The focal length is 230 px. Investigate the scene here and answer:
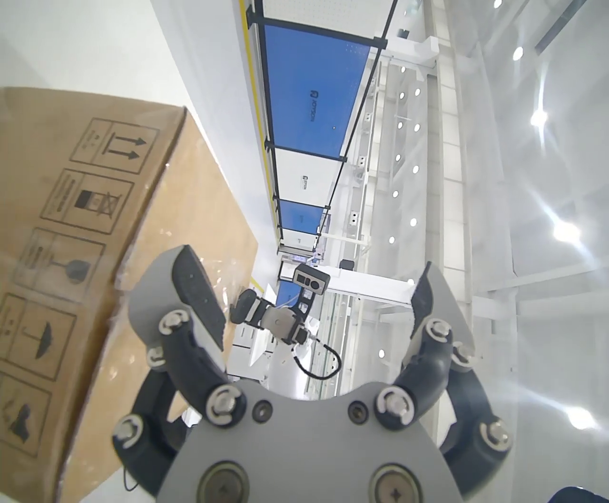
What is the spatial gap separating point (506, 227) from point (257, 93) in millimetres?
4647

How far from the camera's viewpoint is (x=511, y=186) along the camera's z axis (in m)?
3.98

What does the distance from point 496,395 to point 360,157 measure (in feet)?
21.16

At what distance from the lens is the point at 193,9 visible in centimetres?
114.5

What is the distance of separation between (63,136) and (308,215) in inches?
174.59

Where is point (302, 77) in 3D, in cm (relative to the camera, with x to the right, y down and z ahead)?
(-7.0, -168.7, 215.2)

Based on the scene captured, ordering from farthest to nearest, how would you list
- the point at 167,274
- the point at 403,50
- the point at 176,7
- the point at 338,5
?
the point at 403,50 → the point at 338,5 → the point at 176,7 → the point at 167,274

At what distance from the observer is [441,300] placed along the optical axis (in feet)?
0.31

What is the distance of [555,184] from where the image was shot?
3249 mm

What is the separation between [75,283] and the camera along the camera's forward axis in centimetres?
10.9

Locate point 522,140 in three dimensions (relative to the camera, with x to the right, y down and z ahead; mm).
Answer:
(3796, -1989, 3770)

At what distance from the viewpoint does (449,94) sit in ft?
16.98

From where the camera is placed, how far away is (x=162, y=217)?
0.14 m

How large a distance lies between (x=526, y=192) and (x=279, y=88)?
171.46 inches

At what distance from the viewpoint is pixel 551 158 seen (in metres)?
3.29

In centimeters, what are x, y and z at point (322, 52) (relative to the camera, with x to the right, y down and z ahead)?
(11.0, -174.6, 191.5)

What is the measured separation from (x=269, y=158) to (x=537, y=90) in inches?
184.10

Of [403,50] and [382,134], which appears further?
[382,134]

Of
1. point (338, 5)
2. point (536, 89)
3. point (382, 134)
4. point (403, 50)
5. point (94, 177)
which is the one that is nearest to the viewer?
point (94, 177)

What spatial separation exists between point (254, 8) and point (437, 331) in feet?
8.48

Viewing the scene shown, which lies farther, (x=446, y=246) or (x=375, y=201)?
(x=375, y=201)

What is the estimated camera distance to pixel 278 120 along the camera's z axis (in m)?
2.65

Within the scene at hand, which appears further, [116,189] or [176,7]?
[176,7]
